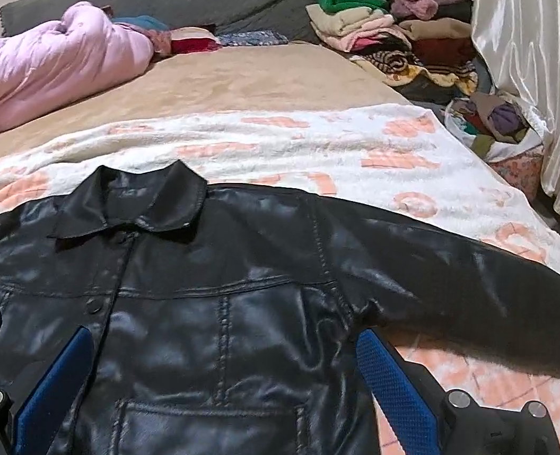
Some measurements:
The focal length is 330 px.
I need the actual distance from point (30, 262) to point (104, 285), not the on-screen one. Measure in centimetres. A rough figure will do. 11 cm
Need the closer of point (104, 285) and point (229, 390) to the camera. Point (229, 390)
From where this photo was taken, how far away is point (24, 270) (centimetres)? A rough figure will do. 28 cm
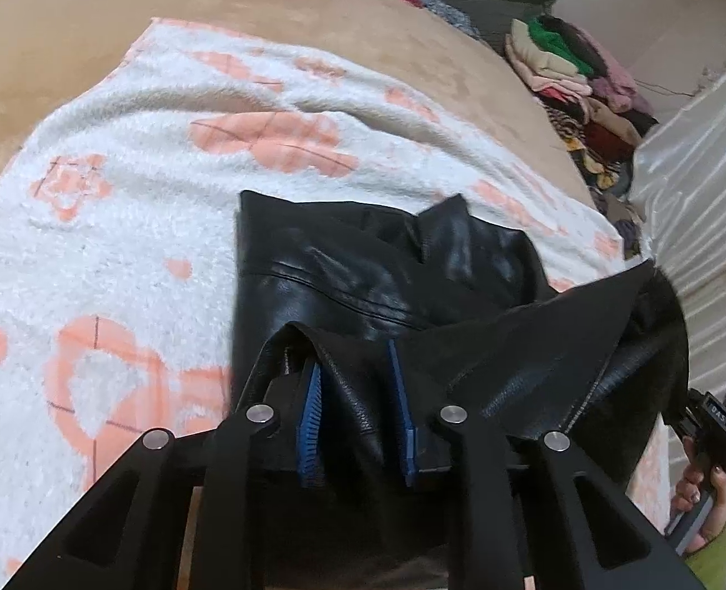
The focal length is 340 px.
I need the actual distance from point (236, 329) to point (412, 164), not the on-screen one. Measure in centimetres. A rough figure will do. 27 cm
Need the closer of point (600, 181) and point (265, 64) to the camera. Point (265, 64)
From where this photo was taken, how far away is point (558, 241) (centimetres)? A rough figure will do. 48 cm
